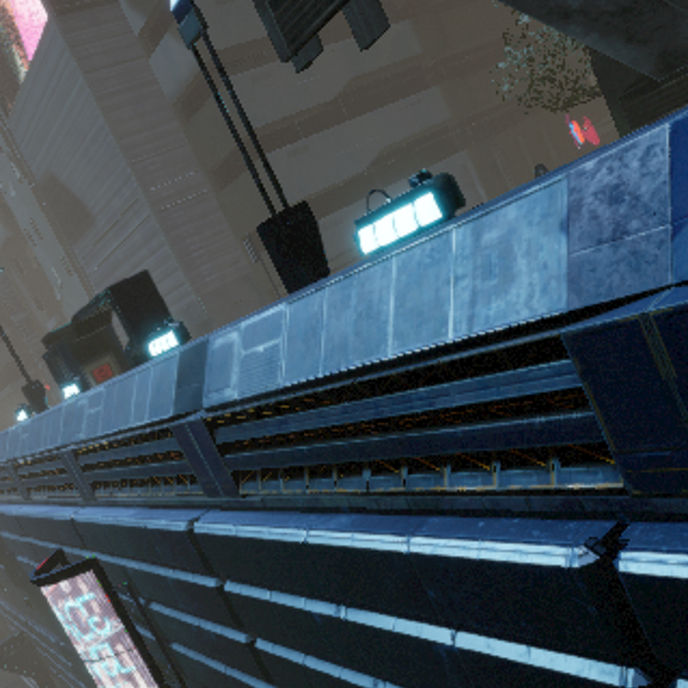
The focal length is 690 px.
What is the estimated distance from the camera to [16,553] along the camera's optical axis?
2119 cm

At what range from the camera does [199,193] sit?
29068mm

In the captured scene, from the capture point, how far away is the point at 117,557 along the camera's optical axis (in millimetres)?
12624

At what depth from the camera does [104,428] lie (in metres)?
11.4

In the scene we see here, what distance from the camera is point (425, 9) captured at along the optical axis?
119 feet

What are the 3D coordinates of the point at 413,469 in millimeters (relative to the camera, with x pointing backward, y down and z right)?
(-6247, 1133, 573)

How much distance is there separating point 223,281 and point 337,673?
887 inches

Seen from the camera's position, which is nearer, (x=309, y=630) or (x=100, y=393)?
(x=309, y=630)

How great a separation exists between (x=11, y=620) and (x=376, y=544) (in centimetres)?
3436

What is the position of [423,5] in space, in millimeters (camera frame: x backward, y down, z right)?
(-36156, -15836, 3342)

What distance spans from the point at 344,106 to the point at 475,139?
8.48 meters

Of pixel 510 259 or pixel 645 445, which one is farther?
pixel 510 259

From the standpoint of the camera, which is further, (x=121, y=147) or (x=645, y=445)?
(x=121, y=147)

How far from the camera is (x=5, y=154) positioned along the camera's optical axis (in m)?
38.5

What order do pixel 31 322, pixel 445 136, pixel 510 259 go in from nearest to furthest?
pixel 510 259 → pixel 445 136 → pixel 31 322

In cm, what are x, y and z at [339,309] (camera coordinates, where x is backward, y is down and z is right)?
(-652, -29, -8)

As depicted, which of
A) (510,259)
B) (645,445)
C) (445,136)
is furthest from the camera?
(445,136)

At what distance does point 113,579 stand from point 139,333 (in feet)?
17.7

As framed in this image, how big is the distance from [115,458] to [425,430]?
7.26m

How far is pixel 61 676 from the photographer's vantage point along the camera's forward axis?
1099 inches

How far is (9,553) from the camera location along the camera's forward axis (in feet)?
75.0

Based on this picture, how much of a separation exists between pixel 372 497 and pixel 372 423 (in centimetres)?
73

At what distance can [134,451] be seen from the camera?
10571 millimetres
